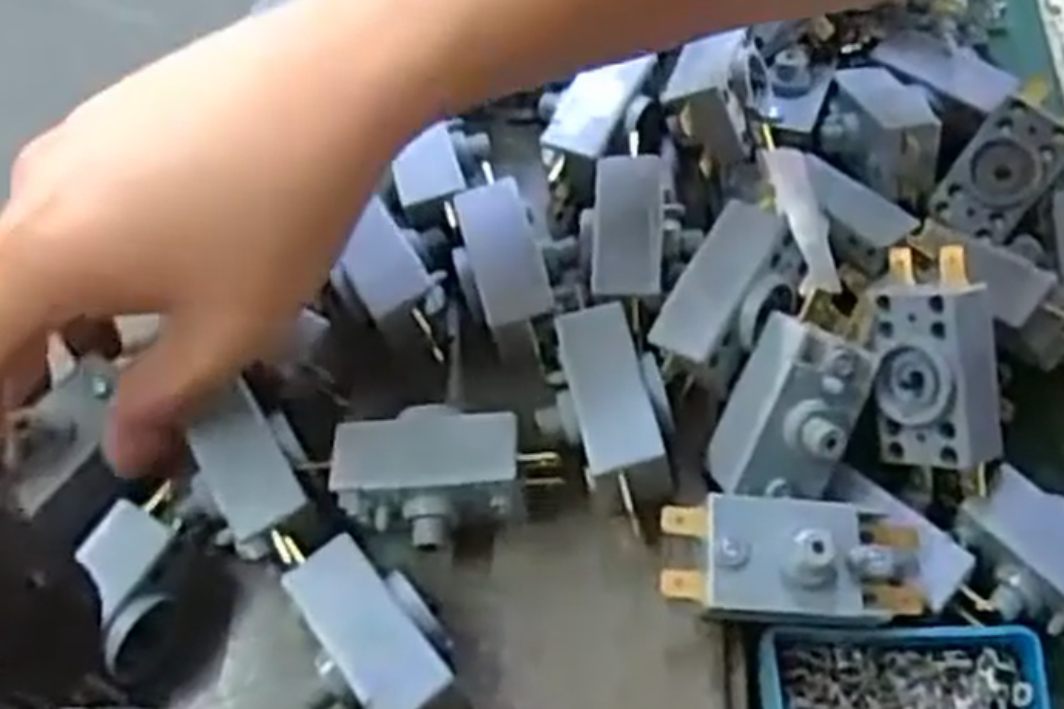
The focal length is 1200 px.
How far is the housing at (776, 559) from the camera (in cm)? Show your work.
Edge pixels: (663, 556), (917, 564)
True size ≈ 6.3 cm
Apparent size = sqrt((917 - 663)^2 + (564 - 556)^2) = 254 px
Depth = focal length * true size / apparent size = 1200 * 6.3 / 254 = 29.8 cm
